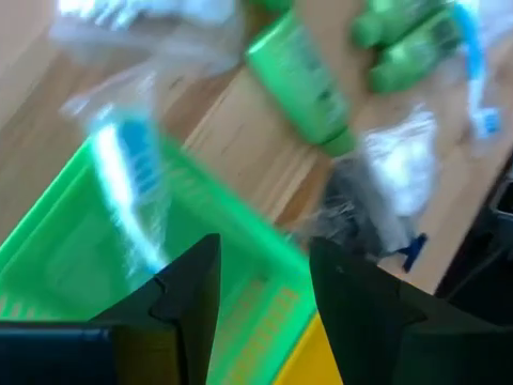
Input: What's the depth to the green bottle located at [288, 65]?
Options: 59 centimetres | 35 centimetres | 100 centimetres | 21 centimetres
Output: 21 centimetres
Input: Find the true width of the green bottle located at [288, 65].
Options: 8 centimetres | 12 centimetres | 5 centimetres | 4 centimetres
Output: 4 centimetres
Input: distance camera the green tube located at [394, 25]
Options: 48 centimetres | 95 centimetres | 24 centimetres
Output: 24 centimetres
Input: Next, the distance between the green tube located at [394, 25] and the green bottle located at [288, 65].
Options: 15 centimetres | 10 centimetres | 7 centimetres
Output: 10 centimetres
